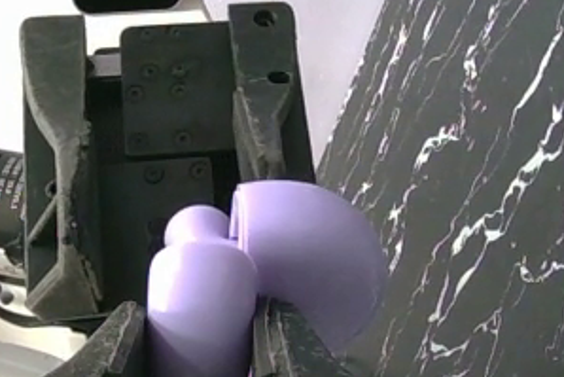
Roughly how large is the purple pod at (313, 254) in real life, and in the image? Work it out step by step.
True size ≈ 3.5 cm
Endpoints: (237, 191), (377, 307)
Size in pixels = √((377 - 237)² + (307 - 191)²) = 182 px
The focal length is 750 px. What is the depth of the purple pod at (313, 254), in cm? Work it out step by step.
Depth = focal length × true size / size in pixels = 750 × 3.5 / 182 = 14.4 cm
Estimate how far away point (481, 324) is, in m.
0.39
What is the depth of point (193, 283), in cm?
12.9
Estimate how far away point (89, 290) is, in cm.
20.4
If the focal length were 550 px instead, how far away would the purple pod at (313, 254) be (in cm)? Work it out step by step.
Depth = focal length × true size / size in pixels = 550 × 3.5 / 182 = 10.6 cm
